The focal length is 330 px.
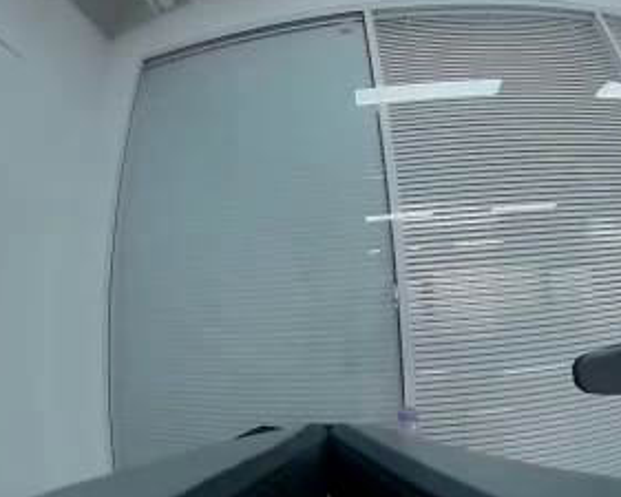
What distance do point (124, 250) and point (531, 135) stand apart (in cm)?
162.1

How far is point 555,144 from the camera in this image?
1020mm

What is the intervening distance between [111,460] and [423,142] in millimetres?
1688

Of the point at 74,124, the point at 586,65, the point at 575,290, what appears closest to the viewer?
the point at 575,290

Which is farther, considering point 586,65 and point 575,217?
point 586,65

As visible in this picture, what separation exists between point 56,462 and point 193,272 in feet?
2.917

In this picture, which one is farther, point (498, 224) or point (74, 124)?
point (74, 124)

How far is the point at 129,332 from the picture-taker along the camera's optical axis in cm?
117.0

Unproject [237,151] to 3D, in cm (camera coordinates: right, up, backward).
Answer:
(-28.3, 37.7, -125.6)

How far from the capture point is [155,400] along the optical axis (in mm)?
1088

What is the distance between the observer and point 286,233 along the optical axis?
1.136 m

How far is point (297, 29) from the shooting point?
1365 millimetres

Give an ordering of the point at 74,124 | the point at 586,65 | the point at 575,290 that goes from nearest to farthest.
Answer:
the point at 575,290, the point at 586,65, the point at 74,124

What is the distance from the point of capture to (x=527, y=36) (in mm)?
1149

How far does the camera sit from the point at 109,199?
1.301 m

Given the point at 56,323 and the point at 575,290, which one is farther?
the point at 56,323

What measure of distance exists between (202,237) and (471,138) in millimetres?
1038

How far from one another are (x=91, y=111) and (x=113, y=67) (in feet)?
0.994

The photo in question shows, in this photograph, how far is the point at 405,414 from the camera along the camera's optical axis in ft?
1.667

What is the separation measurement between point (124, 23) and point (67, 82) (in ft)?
2.113

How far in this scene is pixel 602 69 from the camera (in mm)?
1051

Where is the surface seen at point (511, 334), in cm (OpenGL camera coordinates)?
(62.3, -26.5, -91.1)

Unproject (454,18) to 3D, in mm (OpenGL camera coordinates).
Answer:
(617, 1019, -1231)
